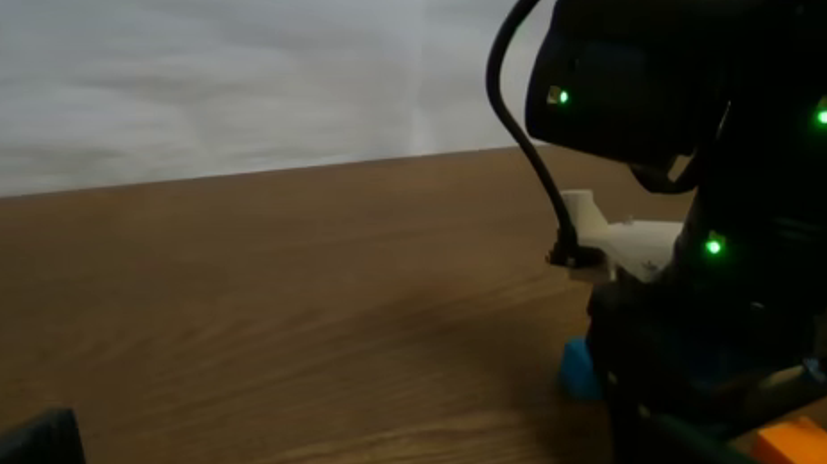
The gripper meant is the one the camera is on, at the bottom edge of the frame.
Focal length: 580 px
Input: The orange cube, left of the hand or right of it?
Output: Right, as far as I can tell.
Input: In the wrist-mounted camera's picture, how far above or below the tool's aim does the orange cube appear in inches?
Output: You need 4.3 in down.
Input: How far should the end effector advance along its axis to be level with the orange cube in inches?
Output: Looks like 4.2 in.
